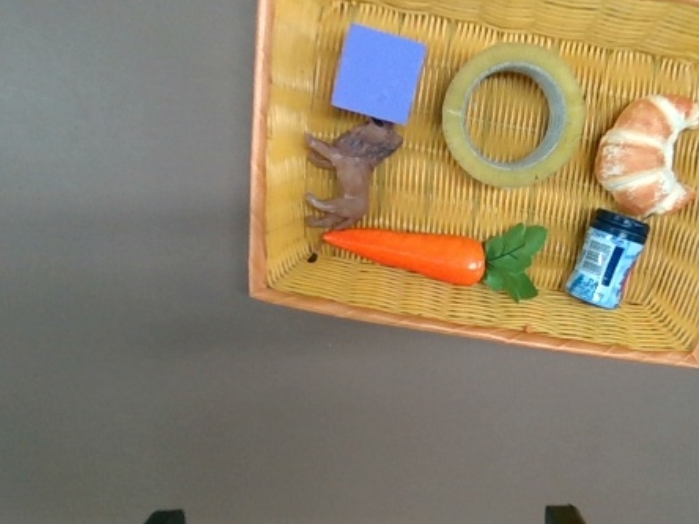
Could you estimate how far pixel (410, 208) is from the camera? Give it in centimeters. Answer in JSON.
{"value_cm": 54.6}
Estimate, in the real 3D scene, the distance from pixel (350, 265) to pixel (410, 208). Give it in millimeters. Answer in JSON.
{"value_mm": 74}
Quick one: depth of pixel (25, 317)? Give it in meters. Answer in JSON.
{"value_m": 0.615}
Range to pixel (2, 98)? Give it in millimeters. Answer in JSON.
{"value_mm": 576}
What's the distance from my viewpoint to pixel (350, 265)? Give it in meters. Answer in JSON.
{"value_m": 0.549}
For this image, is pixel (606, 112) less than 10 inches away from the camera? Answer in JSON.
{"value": false}
